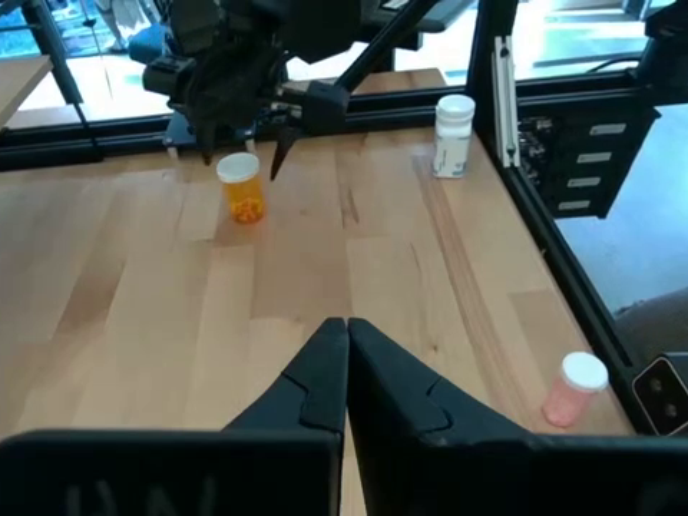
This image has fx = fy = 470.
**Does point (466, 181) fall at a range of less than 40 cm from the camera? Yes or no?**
no

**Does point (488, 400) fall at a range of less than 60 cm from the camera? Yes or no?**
yes

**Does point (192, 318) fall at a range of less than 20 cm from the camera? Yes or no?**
no

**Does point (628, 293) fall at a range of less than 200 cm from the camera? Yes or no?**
yes

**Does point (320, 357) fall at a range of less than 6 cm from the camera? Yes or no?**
no

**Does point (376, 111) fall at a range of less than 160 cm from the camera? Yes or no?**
yes

